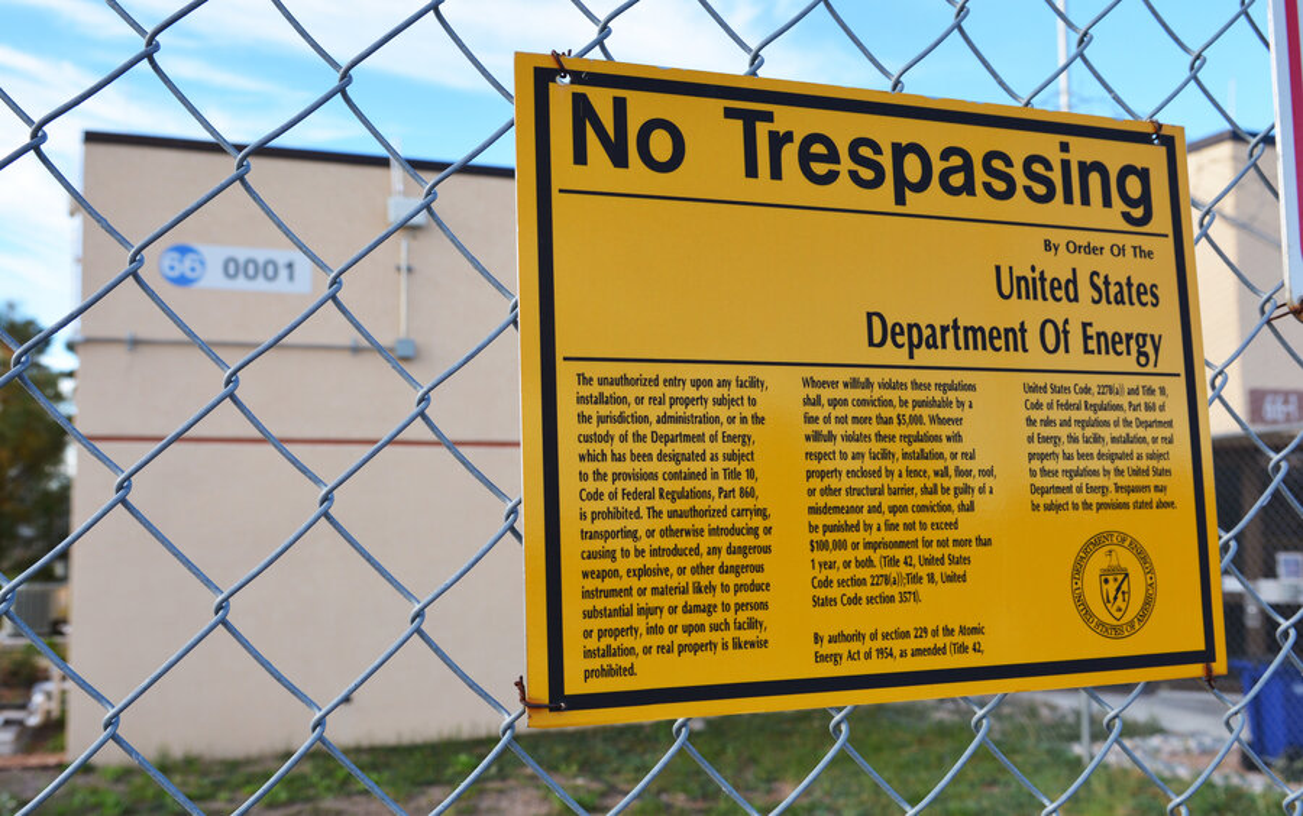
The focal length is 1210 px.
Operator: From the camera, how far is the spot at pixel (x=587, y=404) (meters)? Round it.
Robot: about 0.47 meters
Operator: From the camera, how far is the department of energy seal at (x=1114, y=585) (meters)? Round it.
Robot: about 0.53 meters
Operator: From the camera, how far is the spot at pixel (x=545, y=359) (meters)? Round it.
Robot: about 0.47 meters
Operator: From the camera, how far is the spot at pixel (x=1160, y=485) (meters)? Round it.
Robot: about 0.55 meters
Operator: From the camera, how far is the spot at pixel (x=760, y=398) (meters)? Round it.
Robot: about 0.49 meters
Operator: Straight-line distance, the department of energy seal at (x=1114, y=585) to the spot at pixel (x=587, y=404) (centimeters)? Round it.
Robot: about 25 centimeters
